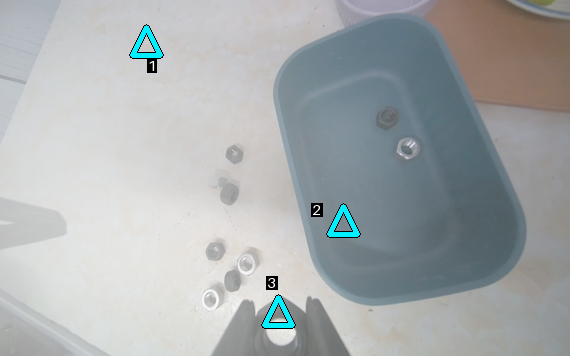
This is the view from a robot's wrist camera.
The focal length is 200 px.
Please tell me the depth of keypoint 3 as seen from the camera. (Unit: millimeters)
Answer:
Keypoint 3 appears at a camera distance of 88mm.
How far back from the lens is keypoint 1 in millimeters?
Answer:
The distance between the camera and keypoint 1 comes out to 355mm.
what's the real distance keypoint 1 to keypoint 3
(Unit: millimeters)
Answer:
The vector from keypoint 1 to keypoint 3 has a length of 464mm.
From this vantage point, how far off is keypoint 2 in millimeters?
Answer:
Measured from the camera, keypoint 2 is 233mm away.
